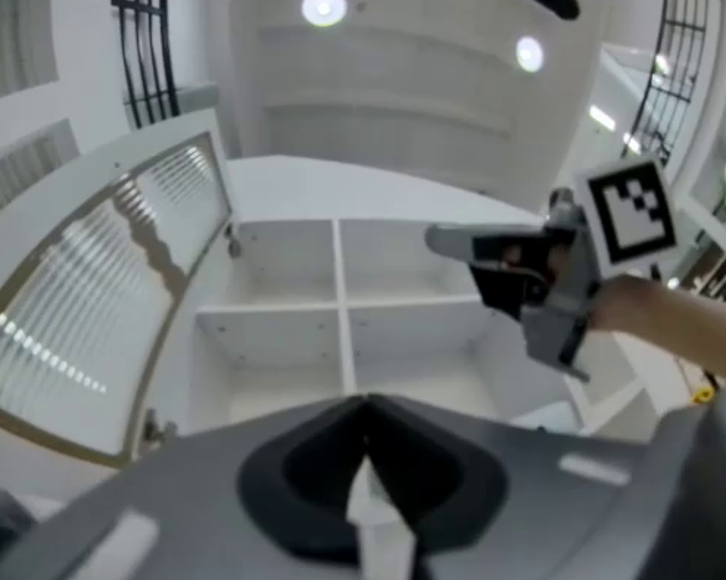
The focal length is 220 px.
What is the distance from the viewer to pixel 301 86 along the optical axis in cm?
308.4

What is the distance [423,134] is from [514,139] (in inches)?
103.38

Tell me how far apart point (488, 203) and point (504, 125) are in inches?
185.28

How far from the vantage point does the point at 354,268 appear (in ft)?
2.429

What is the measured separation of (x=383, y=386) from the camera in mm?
533

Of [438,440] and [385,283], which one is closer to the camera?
[438,440]

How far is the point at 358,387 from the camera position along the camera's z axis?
52.7 cm

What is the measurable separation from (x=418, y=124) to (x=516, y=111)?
8.246 feet

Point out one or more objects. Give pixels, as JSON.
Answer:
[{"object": "bare forearm", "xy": [678, 324]}]

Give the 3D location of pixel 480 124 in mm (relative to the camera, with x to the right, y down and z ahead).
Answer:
(2685, -3775, 3984)

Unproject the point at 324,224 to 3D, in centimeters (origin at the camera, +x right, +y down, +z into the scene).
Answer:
(-10.9, -18.7, 61.1)

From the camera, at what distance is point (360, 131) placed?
3.929 metres

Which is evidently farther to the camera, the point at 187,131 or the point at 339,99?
the point at 339,99

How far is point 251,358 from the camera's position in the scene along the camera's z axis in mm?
492

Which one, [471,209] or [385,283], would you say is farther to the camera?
[471,209]

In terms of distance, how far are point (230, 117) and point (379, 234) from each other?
3.650 metres

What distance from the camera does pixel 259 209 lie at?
3.649 ft

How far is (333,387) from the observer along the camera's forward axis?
521 millimetres
